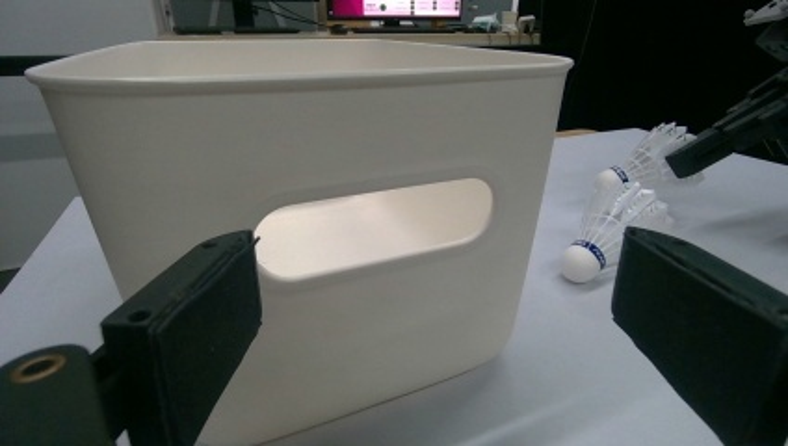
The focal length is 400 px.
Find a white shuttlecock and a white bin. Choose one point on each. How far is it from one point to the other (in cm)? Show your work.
White shuttlecock: at (621, 207), depth: about 28.3 cm
White bin: at (365, 142), depth: about 12.2 cm
Gap in the image plane: about 17.0 cm
Depth gap = 28.3 - 12.2 = 16.1 cm
Total distance = sqrt(gap in the image plane^2 + depth gap^2) = sqrt(17.0^2 + 16.1^2) = 23.4 cm
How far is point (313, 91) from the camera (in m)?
0.109
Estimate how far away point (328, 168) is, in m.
0.121
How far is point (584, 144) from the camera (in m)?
0.603
